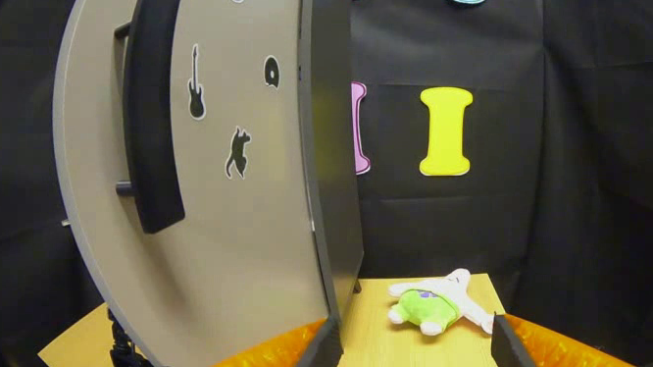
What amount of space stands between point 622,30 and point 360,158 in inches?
13.20

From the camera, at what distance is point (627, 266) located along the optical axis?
0.630 ft

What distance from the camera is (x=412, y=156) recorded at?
1.200 feet

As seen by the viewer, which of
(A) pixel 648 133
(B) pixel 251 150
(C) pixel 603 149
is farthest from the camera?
(C) pixel 603 149

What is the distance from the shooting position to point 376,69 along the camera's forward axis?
346 mm

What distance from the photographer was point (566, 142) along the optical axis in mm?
286

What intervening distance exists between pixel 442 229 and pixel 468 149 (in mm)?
122

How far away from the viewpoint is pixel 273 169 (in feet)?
0.484

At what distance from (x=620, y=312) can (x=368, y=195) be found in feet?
1.105

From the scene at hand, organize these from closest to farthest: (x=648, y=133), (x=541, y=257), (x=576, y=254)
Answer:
(x=648, y=133) < (x=576, y=254) < (x=541, y=257)

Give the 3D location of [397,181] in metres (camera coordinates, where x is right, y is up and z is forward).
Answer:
(0.086, 0.003, 0.376)

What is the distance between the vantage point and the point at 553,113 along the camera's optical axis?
301mm

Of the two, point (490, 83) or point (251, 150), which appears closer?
point (251, 150)

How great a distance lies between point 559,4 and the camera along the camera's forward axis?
0.825 feet

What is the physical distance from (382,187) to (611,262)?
11.24 inches

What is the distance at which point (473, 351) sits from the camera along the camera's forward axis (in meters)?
0.215

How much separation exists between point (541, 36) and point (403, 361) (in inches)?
17.79

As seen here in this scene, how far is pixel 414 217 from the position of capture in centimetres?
38.6

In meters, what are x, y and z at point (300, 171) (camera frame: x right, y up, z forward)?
(-0.015, 0.008, 0.183)

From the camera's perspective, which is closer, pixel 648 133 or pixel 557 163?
pixel 648 133

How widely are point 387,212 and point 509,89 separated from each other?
0.234 metres

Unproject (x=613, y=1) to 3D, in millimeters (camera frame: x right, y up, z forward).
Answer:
(262, 213, 162)
